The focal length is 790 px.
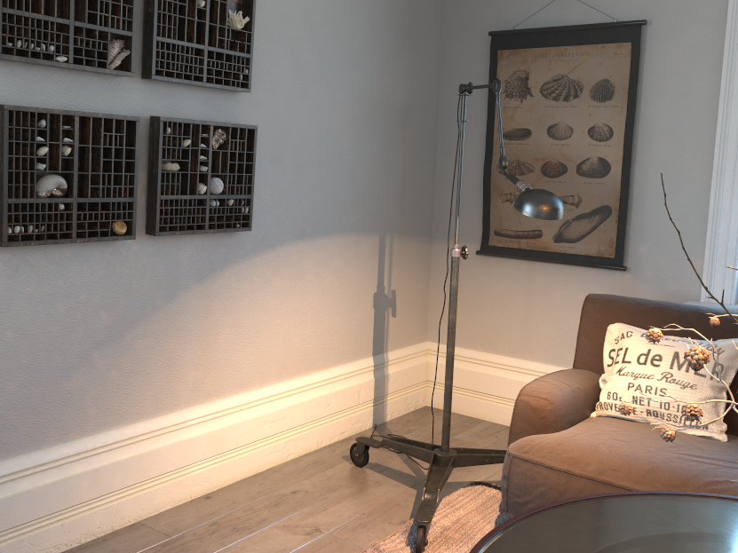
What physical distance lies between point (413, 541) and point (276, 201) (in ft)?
4.80

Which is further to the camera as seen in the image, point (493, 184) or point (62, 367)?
point (493, 184)

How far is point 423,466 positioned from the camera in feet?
11.5

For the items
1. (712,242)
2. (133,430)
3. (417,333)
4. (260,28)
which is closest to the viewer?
(133,430)

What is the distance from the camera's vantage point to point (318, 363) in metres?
3.66

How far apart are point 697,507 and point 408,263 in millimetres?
2358

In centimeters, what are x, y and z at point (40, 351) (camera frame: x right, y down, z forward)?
(-105, 24, 252)

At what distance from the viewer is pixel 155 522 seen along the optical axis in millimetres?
2862

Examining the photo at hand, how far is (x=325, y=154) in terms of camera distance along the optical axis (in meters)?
3.52

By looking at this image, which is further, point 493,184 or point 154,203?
point 493,184

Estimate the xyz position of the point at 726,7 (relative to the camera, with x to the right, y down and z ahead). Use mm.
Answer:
(1522, -1147, 3329)

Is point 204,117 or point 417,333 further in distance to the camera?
point 417,333

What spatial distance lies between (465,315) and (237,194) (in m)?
1.66

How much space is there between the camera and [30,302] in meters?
2.48

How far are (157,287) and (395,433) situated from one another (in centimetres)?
156

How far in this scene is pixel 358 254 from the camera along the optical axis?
3.80 metres

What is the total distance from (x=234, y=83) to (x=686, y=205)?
204 centimetres

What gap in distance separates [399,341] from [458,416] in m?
0.52

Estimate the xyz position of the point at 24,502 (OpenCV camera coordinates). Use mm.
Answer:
(-1083, 712, 2494)

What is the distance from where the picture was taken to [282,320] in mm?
3425

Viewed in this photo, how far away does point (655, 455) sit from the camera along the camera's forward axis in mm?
2485

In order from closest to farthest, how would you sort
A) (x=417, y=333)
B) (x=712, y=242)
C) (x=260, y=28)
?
(x=260, y=28) → (x=712, y=242) → (x=417, y=333)

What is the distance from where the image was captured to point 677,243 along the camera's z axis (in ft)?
11.6
